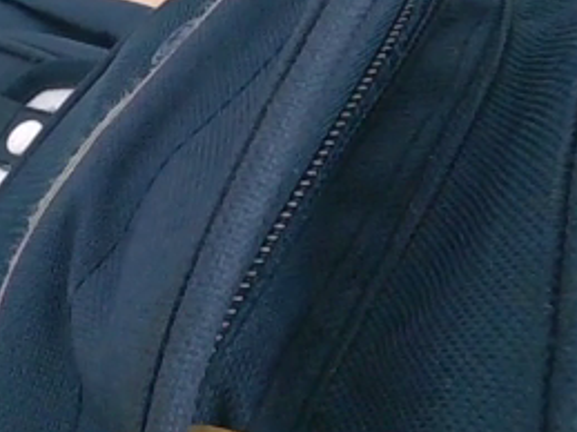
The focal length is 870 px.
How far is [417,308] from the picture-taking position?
11.0cm

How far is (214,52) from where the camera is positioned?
12.1cm

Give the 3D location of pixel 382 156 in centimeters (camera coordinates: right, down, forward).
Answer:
(1.2, -0.8, 11.7)

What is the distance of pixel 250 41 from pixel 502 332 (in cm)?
4.9

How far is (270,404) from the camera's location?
0.107m

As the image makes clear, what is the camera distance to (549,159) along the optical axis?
10.9 centimetres

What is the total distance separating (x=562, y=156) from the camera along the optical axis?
4.25 inches

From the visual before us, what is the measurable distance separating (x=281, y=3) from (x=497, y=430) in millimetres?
59

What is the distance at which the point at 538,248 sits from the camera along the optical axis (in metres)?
0.105

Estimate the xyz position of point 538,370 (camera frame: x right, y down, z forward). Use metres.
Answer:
(0.026, 0.016, 0.098)

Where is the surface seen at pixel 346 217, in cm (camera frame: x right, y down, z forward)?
(0.7, 0.0, 11.5)

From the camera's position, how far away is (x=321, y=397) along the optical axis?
0.108 meters

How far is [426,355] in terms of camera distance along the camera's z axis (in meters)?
0.106

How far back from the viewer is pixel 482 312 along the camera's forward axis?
0.343ft
